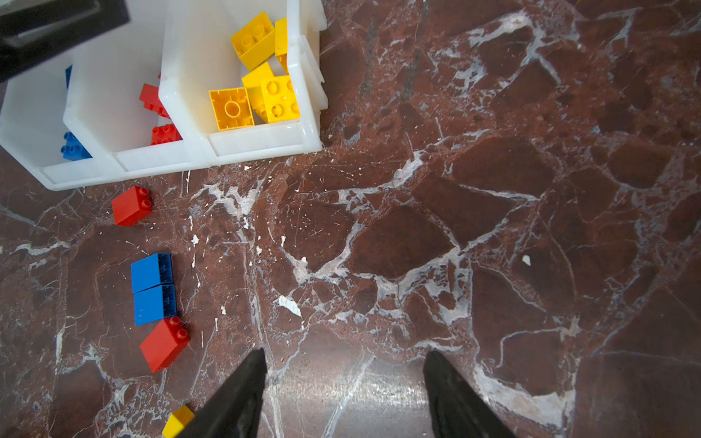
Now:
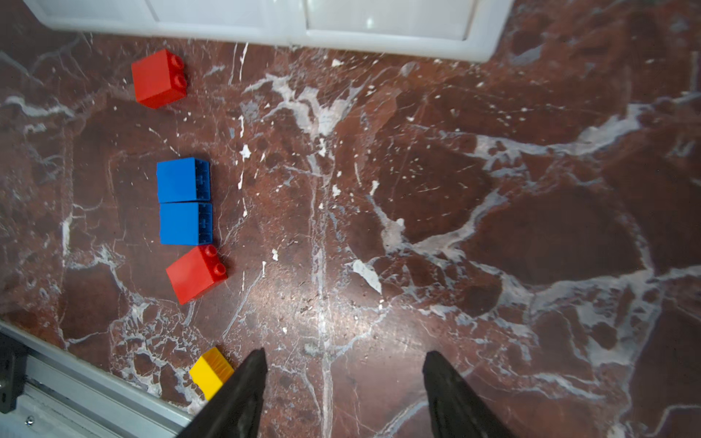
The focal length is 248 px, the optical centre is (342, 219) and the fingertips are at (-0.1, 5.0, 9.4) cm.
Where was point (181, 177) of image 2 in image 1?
[148, 270]
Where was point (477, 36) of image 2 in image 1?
[306, 140]
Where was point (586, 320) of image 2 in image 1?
[433, 292]
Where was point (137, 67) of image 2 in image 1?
[116, 201]
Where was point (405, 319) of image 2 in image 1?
[321, 331]
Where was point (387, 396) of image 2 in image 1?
[321, 401]
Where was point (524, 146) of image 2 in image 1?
[365, 190]
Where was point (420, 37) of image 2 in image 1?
[279, 147]
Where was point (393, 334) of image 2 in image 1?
[315, 346]
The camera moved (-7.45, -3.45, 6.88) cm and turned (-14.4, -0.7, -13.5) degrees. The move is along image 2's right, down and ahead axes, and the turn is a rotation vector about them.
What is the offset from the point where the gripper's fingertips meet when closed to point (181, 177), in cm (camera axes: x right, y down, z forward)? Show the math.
Match in image 1: (148, 270)
Lens distortion: small
Corrected for the turn = (148, 270) rotated by (14.4, 0.7, 13.5) degrees = (153, 161)
Parallax in x = 153 - 181 = -28 px
Pixels from centre = 153 - 342 = -189 px
Depth = (focal length * move right - pixels from centre * move ahead) / parallax = (248 * (-7.45) - (-189) * 6.88) / (-28) = (-1847.6 - (-1300.32)) / (-28) = -547.28 / (-28) = 19.5 cm
Right of the camera: about -12.6 cm
Down from the camera: about -3.1 cm
From the fingertips = (right, down, depth) - fingertips = (-12.6, -3.1, 19.5) - (-0.1, 5.0, 9.4) = (-12.5, -8.1, 10.1) cm
Would closing now pinch that exact spot? no
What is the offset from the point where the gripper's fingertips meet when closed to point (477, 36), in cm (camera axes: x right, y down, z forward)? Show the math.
Match in image 1: (306, 140)
Lens distortion: small
Corrected for the turn = (306, 140) rotated by (14.4, 0.7, 13.5) degrees = (335, 57)
Parallax in x = 335 - 477 = -142 px
Pixels from centre = 335 - 342 = -7 px
Depth = (focal length * move right - pixels from centre * move ahead) / parallax = (248 * (-7.45) - (-7) * 6.88) / (-142) = (-1847.6 - (-48.16)) / (-142) = -1799.44 / (-142) = 12.7 cm
Right of the camera: about 6.9 cm
Down from the camera: about -8.8 cm
From the fingertips = (right, down, depth) - fingertips = (6.9, -8.8, 12.7) - (-0.1, 5.0, 9.4) = (7.0, -13.8, 3.3) cm
Would closing now pinch that exact spot? no
